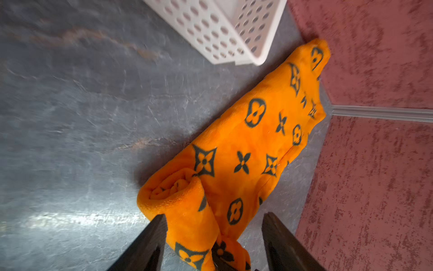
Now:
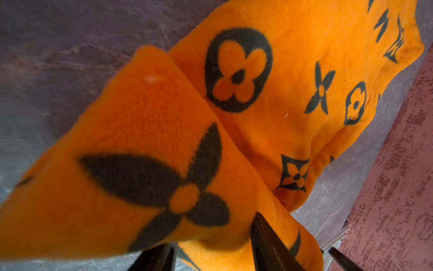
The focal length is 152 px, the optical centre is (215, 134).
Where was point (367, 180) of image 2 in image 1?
[299, 232]
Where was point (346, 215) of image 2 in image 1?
hidden
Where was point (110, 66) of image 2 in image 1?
[168, 145]
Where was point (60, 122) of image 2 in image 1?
[142, 165]
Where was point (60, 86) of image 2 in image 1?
[148, 151]
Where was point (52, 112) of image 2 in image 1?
[141, 161]
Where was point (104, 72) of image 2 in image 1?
[165, 147]
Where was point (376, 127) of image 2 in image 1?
[297, 189]
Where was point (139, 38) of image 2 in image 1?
[181, 136]
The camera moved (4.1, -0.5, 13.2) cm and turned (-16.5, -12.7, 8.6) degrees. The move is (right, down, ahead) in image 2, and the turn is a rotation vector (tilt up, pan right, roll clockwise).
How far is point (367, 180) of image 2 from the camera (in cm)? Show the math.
Same point in image 1: (299, 232)
Lens distortion: small, but non-square pixels can throw off triangulation
Depth ≈ 53.5 cm
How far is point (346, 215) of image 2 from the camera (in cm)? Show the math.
Same point in image 1: hidden, so can't triangulate
Depth ≈ 51.0 cm
